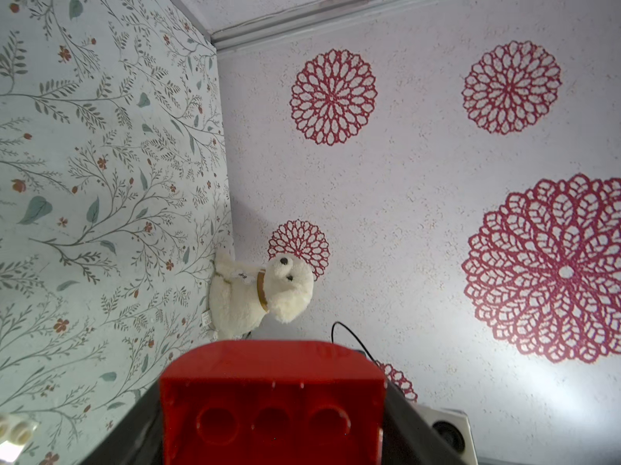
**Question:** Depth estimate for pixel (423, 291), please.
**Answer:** 694 millimetres.

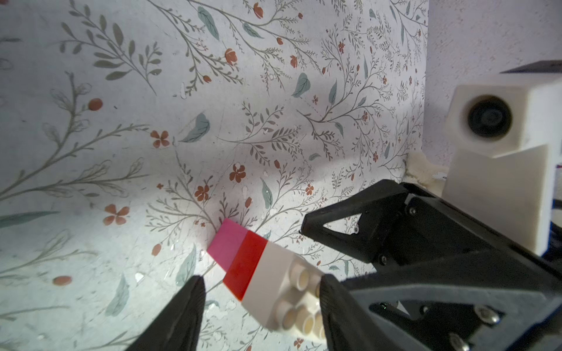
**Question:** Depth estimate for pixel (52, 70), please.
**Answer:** 101 millimetres.

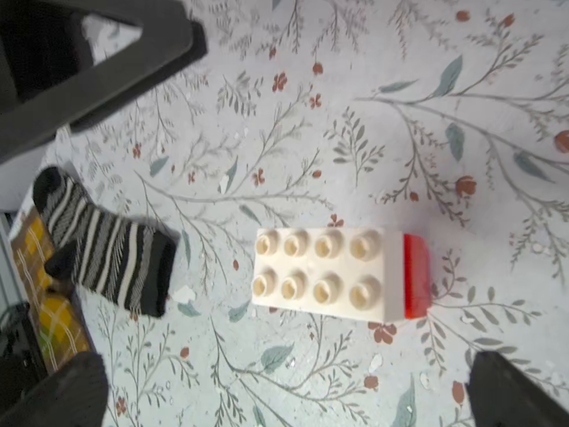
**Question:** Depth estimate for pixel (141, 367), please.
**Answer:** 381 millimetres.

